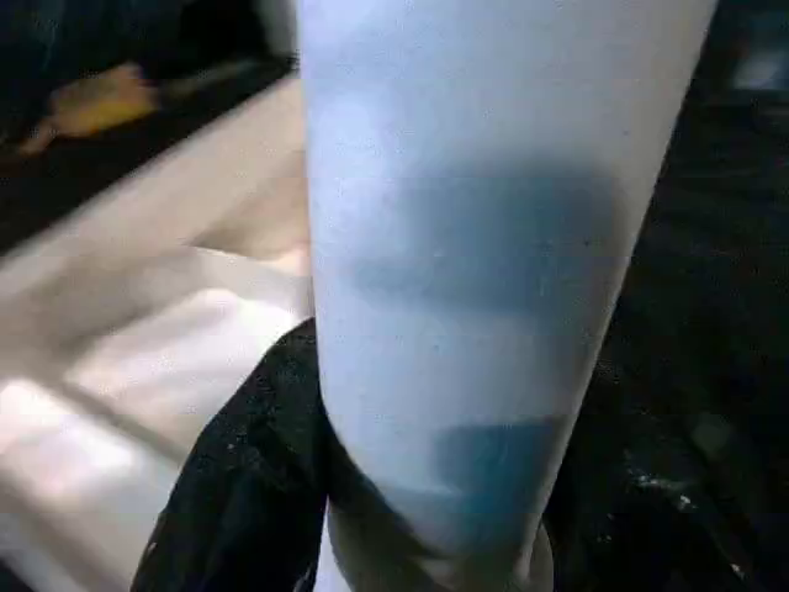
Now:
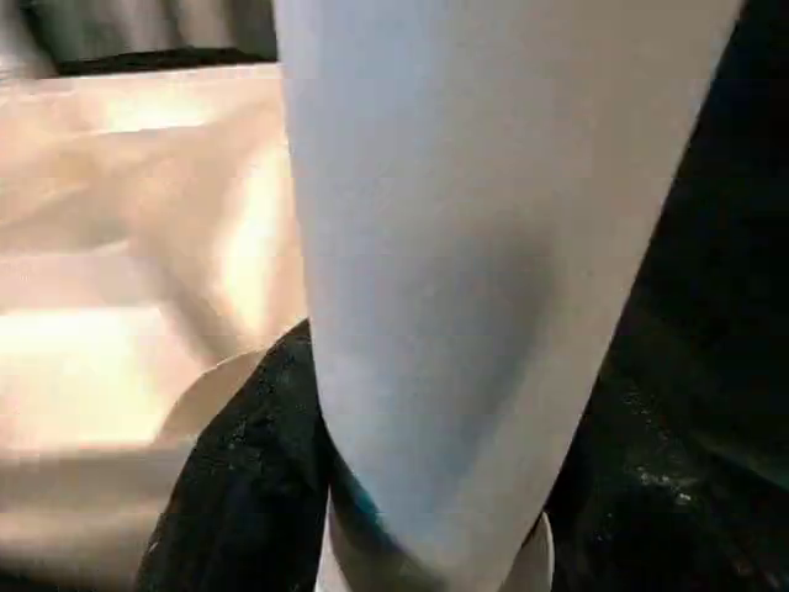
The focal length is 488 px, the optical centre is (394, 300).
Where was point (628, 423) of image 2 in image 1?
on the gripper
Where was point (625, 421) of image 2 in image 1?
on the gripper
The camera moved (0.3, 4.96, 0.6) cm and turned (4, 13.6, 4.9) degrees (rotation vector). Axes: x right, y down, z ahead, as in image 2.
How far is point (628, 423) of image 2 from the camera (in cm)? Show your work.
Same point in image 1: it moves with the camera, so can't triangulate
Depth by eye ≈ 6.7 cm
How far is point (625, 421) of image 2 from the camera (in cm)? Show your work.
Same point in image 1: it moves with the camera, so can't triangulate
Depth by eye ≈ 6.7 cm
